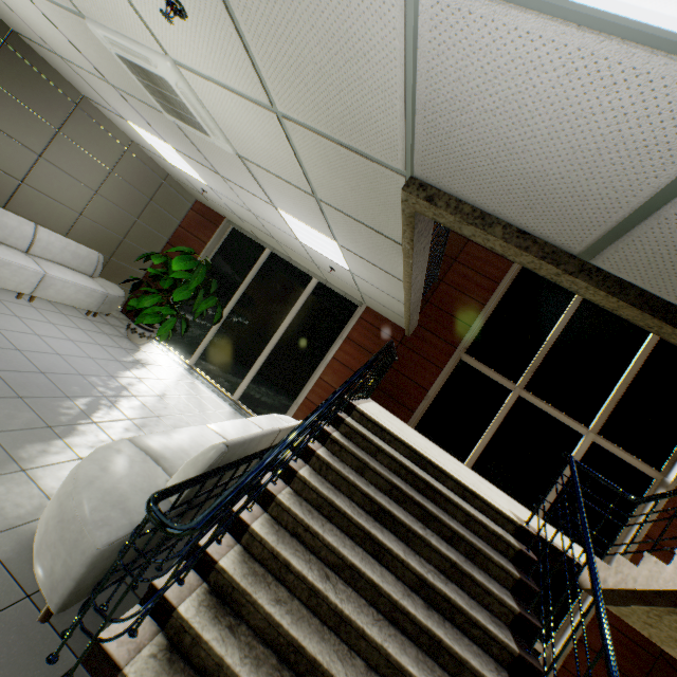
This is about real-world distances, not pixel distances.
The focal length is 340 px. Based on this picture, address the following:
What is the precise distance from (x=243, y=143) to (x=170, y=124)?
1.54 metres

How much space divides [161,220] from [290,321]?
12.5 ft

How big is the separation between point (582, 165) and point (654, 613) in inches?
168

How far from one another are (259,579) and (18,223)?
6.55 meters

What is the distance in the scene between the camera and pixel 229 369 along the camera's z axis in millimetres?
7609

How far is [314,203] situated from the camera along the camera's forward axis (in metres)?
3.34

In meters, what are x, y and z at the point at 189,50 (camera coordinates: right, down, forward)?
(-0.95, -1.84, 2.16)

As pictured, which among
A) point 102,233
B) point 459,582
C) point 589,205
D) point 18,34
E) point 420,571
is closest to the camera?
point 589,205

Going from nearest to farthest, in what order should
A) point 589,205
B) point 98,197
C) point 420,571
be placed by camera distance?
point 589,205
point 420,571
point 98,197

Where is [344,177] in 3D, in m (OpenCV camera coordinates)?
(0.04, -1.16, 2.44)

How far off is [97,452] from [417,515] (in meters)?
2.97

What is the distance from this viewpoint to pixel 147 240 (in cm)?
777

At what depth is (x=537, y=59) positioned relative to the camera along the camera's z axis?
1.00 metres

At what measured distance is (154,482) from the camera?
100 inches

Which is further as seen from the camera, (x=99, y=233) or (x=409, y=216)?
(x=99, y=233)

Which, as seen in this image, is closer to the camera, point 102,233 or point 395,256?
point 395,256

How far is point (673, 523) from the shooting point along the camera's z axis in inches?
216

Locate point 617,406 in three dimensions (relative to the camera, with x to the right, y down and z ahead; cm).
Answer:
(497, 122, 604)

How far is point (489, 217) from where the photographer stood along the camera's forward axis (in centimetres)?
183

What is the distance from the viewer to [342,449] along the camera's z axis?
3775mm

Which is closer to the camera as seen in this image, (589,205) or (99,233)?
(589,205)

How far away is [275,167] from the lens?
3104 mm

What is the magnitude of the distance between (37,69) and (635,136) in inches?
281
